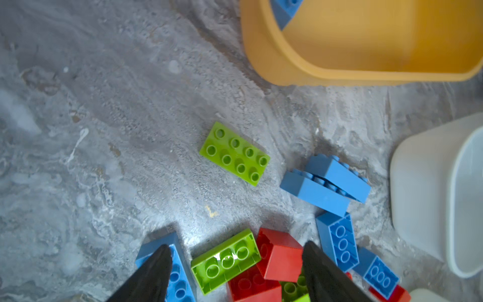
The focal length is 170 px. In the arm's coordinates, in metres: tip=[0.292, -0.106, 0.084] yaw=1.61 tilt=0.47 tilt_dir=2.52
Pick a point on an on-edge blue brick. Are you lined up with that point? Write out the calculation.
On-edge blue brick: at (336, 230)
Spot straight below the gripper: (211, 203)
Offset right in the picture ≈ 0.134 m
Offset up in the picture ≈ -0.035 m
Picture right, in the arm's axes = (cos(yaw), sin(yaw)) = (cos(1.61), sin(1.61)) = (-0.039, 0.999)
Picture up, in the arm's axes = (-sin(yaw), cos(yaw)) = (-0.999, -0.039)
Move = offset right × picture right + offset up × picture up = 0.134 × (-0.039, 0.999) + (-0.035) × (-0.999, -0.039) = (0.030, 0.135) m
New position = tip + move = (0.292, -0.106) + (0.030, 0.135) = (0.322, 0.029) m
Length of the move = √(0.030² + 0.135²) = 0.138 m
Lined up (within 0.02 m)? 0.138 ≥ 0.02, so no
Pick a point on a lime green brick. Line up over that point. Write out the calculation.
Lime green brick: at (225, 148)
Spot straight below the gripper: (211, 203)
Offset right in the picture ≈ 0.012 m
Offset up in the picture ≈ 0.051 m
Picture right, in the arm's axes = (cos(yaw), sin(yaw)) = (cos(1.61), sin(1.61)) = (-0.039, 0.999)
Picture up, in the arm's axes = (-sin(yaw), cos(yaw)) = (-0.999, -0.039)
Move = offset right × picture right + offset up × picture up = 0.012 × (-0.039, 0.999) + 0.051 × (-0.999, -0.039) = (-0.051, 0.010) m
New position = tip + move = (0.292, -0.106) + (-0.051, 0.010) = (0.241, -0.096) m
Length of the move = √((-0.051)² + 0.010²) = 0.052 m
Lined up before moving (within 0.02 m)? 0.052 ≥ 0.02, so no
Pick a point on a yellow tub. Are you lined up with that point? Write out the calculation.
Yellow tub: at (346, 42)
Spot straight below the gripper: (211, 203)
Offset right in the picture ≈ 0.151 m
Offset up in the picture ≈ 0.158 m
Picture right, in the arm's axes = (cos(yaw), sin(yaw)) = (cos(1.61), sin(1.61)) = (-0.039, 0.999)
Picture up, in the arm's axes = (-sin(yaw), cos(yaw)) = (-0.999, -0.039)
Move = offset right × picture right + offset up × picture up = 0.151 × (-0.039, 0.999) + 0.158 × (-0.999, -0.039) = (-0.164, 0.145) m
New position = tip + move = (0.292, -0.106) + (-0.164, 0.145) = (0.128, 0.039) m
Length of the move = √((-0.164)² + 0.145²) = 0.219 m
Lined up (within 0.02 m)? 0.219 ≥ 0.02, so no
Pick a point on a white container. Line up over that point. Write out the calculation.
White container: at (436, 162)
Spot straight below the gripper: (211, 203)
Offset right in the picture ≈ 0.229 m
Offset up in the picture ≈ 0.035 m
Picture right, in the arm's axes = (cos(yaw), sin(yaw)) = (cos(1.61), sin(1.61)) = (-0.039, 0.999)
Picture up, in the arm's axes = (-sin(yaw), cos(yaw)) = (-0.999, -0.039)
Move = offset right × picture right + offset up × picture up = 0.229 × (-0.039, 0.999) + 0.035 × (-0.999, -0.039) = (-0.044, 0.227) m
New position = tip + move = (0.292, -0.106) + (-0.044, 0.227) = (0.248, 0.121) m
Length of the move = √((-0.044)² + 0.227²) = 0.231 m
Lined up before moving (within 0.02 m)? 0.231 ≥ 0.02, so no
